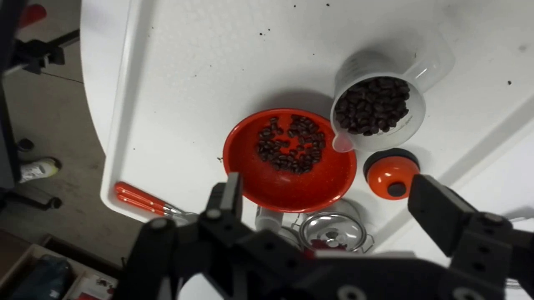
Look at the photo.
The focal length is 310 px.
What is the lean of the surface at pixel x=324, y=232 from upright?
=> 86 degrees
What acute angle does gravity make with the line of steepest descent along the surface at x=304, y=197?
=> 12 degrees
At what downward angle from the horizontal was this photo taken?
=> 54 degrees
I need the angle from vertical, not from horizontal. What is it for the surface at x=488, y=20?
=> 90 degrees
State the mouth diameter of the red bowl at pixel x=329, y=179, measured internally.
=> 14.6 centimetres
